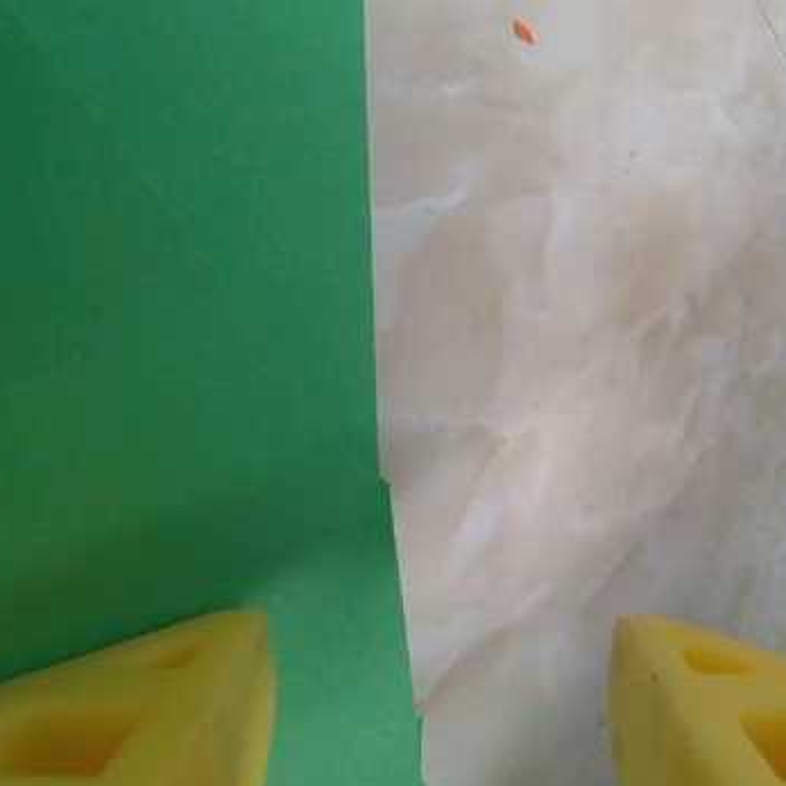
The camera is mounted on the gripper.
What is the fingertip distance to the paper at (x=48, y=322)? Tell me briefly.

Right now, the paper at (x=48, y=322) is 5.2 cm from the gripper tips.

